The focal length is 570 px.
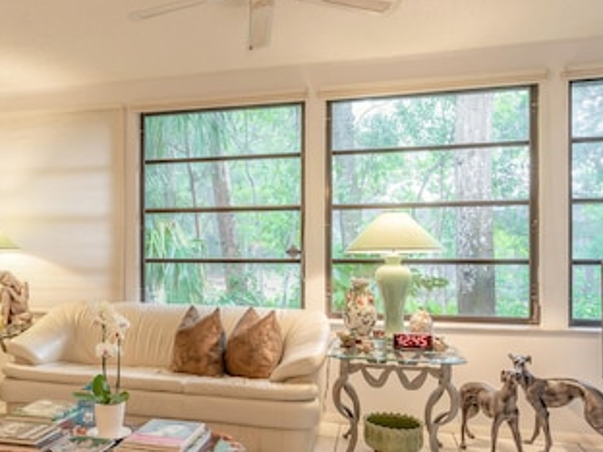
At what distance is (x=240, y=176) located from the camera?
4.53 meters

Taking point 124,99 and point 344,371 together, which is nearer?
point 344,371

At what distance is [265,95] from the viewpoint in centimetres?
437

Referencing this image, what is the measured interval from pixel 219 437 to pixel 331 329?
1.80 m

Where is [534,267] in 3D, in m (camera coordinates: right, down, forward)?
(1.53, 0.29, 4.15)

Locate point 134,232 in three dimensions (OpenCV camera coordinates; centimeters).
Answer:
(-139, 6, 451)

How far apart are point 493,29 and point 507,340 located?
201cm

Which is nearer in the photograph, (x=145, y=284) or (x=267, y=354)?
(x=267, y=354)

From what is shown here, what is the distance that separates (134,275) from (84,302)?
46 cm

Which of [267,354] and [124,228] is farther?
[124,228]

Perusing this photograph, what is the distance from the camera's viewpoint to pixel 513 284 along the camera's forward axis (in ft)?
13.7

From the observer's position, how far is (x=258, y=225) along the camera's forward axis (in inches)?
176

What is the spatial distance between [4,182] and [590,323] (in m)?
4.62

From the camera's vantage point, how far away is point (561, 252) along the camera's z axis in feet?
13.4

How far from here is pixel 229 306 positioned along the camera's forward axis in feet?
13.7

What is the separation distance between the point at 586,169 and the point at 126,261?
3.37 m

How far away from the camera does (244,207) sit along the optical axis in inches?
177

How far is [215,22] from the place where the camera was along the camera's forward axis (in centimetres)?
345

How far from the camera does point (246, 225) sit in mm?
4483

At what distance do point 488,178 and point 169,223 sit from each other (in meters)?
2.41

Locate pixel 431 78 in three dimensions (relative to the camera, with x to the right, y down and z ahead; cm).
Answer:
(87, -102, 421)
